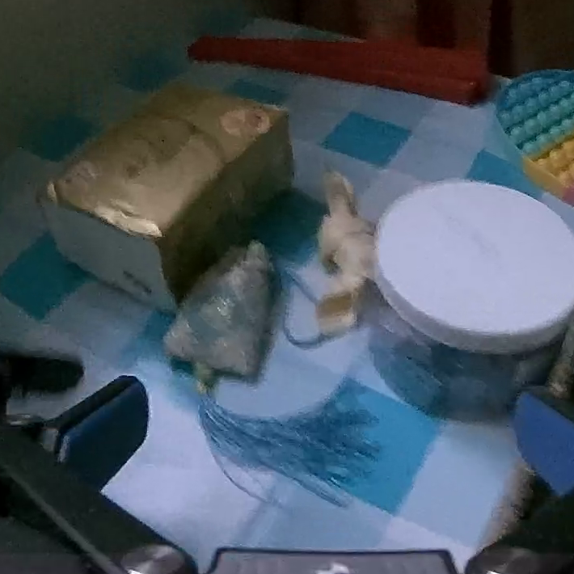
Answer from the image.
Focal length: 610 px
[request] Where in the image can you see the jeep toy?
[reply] I'd need a view that shows the jeep toy, and this one doesn't.
[request] Give the pixel coordinates of the patterned sachet.
[reply] (225,325)
[request] Locate a small cream soft toy and estimate the distance from the camera (centimeters).
[reply] (342,244), 33.5 centimeters
[request] At which pixel can you see a blue tassel, and how far away, in centimeters?
[reply] (297,434), 27.0 centimeters
